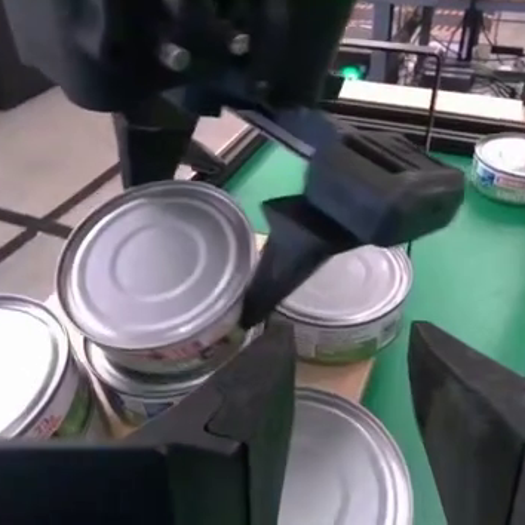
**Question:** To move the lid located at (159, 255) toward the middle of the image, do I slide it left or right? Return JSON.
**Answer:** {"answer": "right"}

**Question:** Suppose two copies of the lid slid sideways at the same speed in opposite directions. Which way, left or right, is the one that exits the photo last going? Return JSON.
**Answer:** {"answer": "right"}

